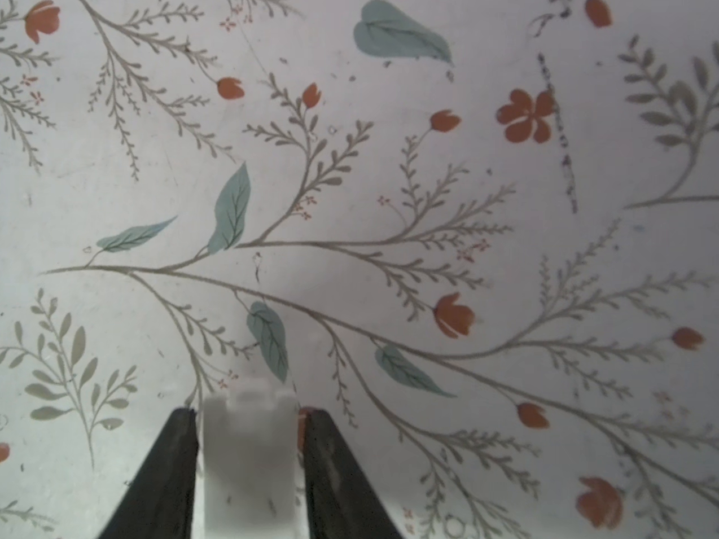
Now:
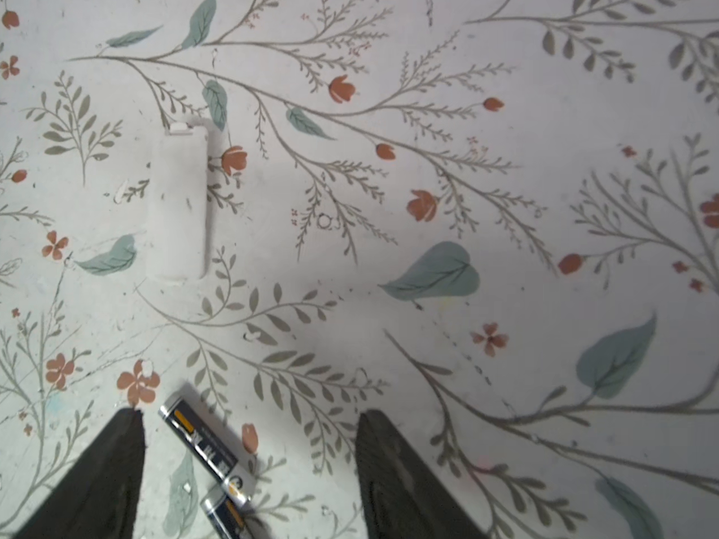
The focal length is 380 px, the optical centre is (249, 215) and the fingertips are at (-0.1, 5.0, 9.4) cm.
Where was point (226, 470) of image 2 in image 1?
out of view
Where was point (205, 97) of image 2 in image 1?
[252, 330]
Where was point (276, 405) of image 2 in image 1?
out of view
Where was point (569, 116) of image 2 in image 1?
out of view
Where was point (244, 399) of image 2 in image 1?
out of view
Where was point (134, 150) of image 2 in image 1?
[159, 413]
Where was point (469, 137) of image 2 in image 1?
[657, 393]
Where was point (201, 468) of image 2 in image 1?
out of view
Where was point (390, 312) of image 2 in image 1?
out of view
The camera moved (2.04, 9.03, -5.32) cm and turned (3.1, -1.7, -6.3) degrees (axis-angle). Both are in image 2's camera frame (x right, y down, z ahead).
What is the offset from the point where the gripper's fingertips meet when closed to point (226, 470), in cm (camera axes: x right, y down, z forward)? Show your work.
Match in image 1: out of view, so can't triangulate
Depth by eye ≈ 13.5 cm
Right of the camera ≈ -0.8 cm
Down from the camera ≈ 8.5 cm
Offset = (right, down, depth) - fingertips = (-0.8, 8.5, 13.5) - (-0.1, 5.0, 9.4) = (-0.7, 3.5, 4.1) cm
Between the fingers? no
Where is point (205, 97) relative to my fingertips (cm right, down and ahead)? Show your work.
Match in image 1: (252, 330)
Lens distortion: small
Corrected for the turn = (252, 330) rotated by (-3.1, 1.7, 6.3) degrees = (249, 353)
Shift in y = 353 - 97 = 256 px
Pixels from centre = 353 - 215 = 138 px
Depth = (focal length * move down - pixels from centre * move ahead) / shift = (380 * 9.03 - 138 * (-5.32)) / 256 = (3431.4 - (-734.16)) / 256 = 4165.56 / 256 = 16.3 cm
Right of the camera ≈ -1.9 cm
Down from the camera ≈ -4.7 cm
Offset = (right, down, depth) - fingertips = (-1.9, -4.7, 16.3) - (-0.1, 5.0, 9.4) = (-1.8, -9.7, 6.9) cm
Between the fingers? no
